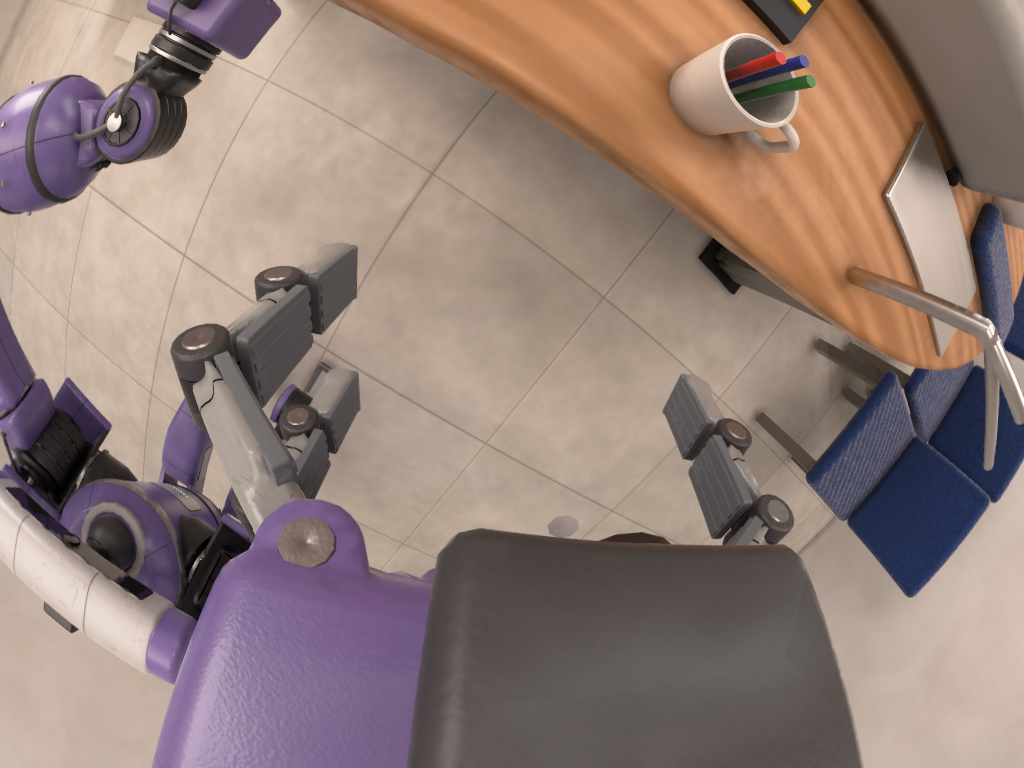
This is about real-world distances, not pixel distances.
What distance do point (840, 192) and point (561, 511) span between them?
137.8cm

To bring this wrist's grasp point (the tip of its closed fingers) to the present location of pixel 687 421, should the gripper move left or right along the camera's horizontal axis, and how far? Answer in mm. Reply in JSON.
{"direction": "right", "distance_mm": 63}

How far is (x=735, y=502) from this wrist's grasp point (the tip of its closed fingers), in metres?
0.092

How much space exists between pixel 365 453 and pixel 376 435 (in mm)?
89

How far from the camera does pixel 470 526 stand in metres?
1.483

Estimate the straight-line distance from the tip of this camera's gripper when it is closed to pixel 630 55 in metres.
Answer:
0.322

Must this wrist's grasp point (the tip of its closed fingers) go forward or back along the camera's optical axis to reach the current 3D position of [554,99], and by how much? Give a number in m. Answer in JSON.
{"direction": "forward", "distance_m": 0.131}

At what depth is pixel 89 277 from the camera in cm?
89.4

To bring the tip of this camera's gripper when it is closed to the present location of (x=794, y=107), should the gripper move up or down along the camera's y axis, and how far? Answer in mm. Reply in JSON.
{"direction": "up", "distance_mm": 210}

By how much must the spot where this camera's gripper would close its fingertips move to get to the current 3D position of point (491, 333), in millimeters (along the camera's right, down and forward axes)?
(-63, -139, 1009)

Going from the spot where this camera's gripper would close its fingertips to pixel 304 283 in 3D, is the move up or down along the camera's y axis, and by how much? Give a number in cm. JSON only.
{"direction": "up", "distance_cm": 2.2}

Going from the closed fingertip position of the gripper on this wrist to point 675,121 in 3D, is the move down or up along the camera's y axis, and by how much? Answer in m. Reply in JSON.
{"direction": "up", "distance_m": 0.232}

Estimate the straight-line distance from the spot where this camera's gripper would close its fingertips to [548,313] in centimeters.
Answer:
102.1

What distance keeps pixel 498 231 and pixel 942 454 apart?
191.2 cm

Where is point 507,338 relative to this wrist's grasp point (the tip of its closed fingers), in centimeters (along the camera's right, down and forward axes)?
(-1.6, -12.5, 101.9)

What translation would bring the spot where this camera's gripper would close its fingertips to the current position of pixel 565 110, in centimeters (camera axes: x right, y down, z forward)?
(4.3, -22.8, 13.7)

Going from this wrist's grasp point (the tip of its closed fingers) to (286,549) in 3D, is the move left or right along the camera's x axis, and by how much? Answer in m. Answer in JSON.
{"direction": "left", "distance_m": 0.031}

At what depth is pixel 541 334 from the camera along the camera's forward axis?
1.177m

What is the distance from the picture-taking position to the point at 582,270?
1103 mm

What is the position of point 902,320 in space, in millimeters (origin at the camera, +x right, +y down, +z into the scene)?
(594, -97, 403)
